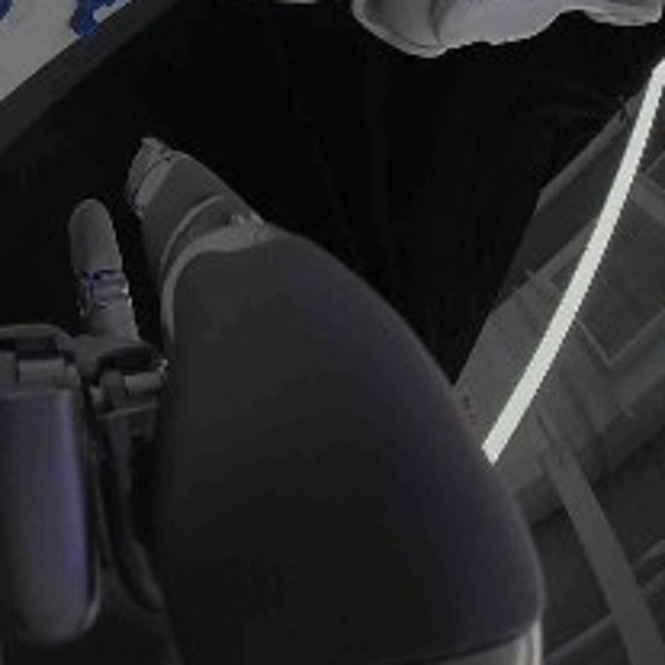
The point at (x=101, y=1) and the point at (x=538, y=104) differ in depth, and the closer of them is the point at (x=101, y=1).
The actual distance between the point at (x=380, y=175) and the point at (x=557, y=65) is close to 693 mm.
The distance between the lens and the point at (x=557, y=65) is 1103 mm.
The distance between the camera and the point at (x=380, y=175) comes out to 884 mm.
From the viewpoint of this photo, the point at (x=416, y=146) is 904 mm away.
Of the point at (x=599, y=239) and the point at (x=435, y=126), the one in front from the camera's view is the point at (x=435, y=126).
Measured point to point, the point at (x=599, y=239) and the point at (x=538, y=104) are 726 mm apart.
